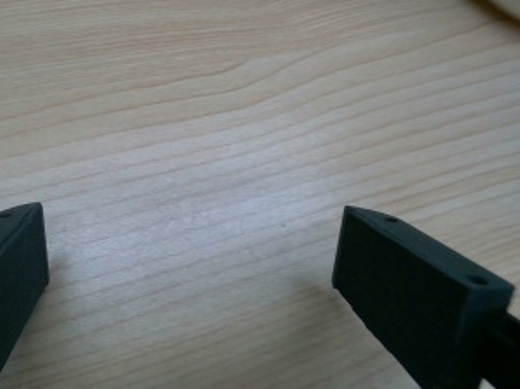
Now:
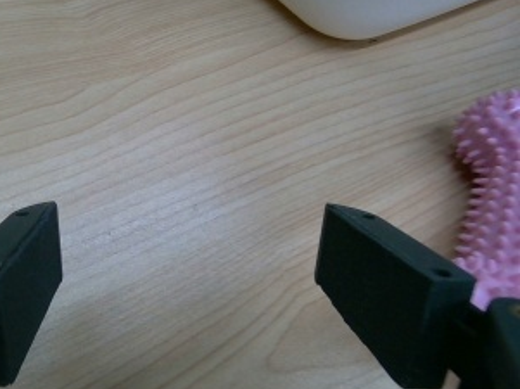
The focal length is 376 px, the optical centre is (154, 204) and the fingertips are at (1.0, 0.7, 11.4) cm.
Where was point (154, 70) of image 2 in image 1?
[321, 48]
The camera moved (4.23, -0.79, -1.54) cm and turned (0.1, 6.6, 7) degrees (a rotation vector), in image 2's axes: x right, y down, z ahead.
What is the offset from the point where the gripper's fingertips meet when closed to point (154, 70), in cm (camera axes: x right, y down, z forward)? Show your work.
Match in image 1: (321, 48)
Lens distortion: small
Without the rotation = (321, 48) rotated by (-0.1, -6.6, -7) degrees = (252, 39)
Disparity in x = 252 − 154 = 98 px
Pixels from centre = 252 − 154 = 98 px
Depth = (focal length × move right − pixels from centre × move ahead) / disparity = (376 × 4.23 − 98 × (-1.54)) / 98 = (1590.48 − (-150.92)) / 98 = 1741.4 / 98 = 17.8 cm
Right of the camera = (x − centre x) × depth / focal length = (154 − 154) × 17.8 / 376 = 0.0 cm
Down from the camera = (y − centre y) × depth / focal length = (70 − 204) × 17.8 / 376 = -6.3 cm
From the fingertips = (right, down, depth) − fingertips = (0.0, -6.3, 17.8) − (1.0, 0.7, 11.4) = (-1.0, -7.0, 6.4) cm
Between the fingers? no
